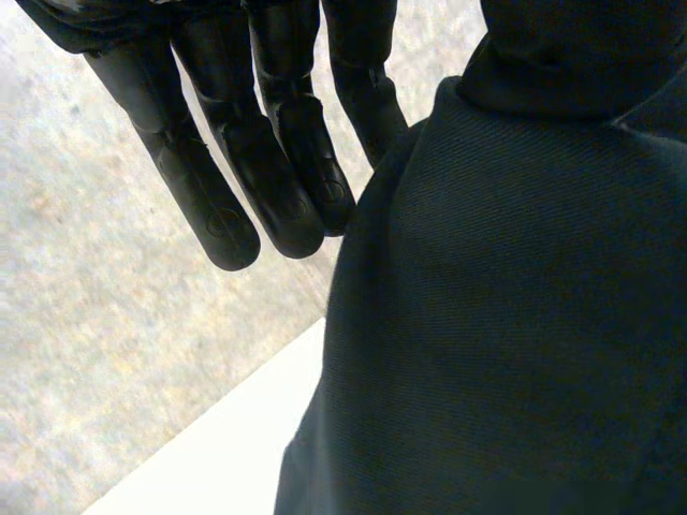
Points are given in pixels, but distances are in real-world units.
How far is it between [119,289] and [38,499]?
0.334m

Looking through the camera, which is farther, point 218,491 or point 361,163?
point 361,163

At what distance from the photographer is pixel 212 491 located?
1.684 ft

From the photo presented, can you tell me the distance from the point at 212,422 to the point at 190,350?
12.0cm

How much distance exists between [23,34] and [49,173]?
18.1 centimetres

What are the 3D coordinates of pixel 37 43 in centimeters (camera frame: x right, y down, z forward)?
(-41.5, -29.4, 56.5)

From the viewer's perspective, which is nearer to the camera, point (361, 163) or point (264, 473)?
point (264, 473)

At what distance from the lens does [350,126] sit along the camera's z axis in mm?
756

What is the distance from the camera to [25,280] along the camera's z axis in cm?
58.8

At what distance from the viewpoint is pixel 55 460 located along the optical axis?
24.66 inches

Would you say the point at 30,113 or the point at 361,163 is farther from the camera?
the point at 361,163

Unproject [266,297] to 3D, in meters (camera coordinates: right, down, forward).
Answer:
(-0.134, 0.063, 0.729)

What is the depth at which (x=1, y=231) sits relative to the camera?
1.875ft

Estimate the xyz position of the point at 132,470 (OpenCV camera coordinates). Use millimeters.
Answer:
(-340, 337, 671)

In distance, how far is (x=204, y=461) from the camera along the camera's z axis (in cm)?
58.0

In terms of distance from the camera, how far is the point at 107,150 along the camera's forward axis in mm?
611

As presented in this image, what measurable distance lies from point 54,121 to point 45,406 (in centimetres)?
41.1

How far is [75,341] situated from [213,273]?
221mm

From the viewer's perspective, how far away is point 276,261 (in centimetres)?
72.9

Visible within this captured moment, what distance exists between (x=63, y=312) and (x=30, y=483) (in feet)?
0.848

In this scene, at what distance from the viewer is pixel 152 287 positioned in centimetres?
65.5
